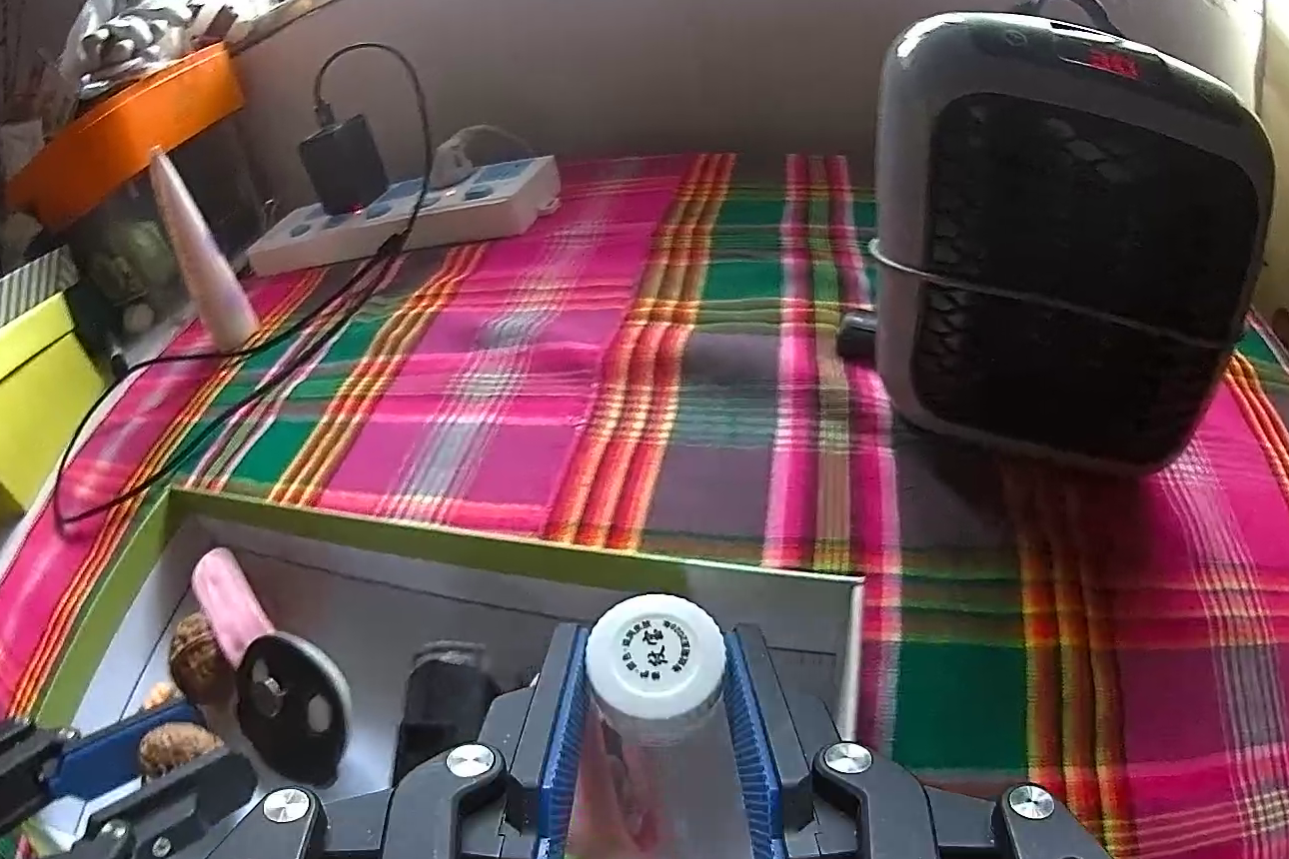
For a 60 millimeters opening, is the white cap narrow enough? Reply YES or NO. YES
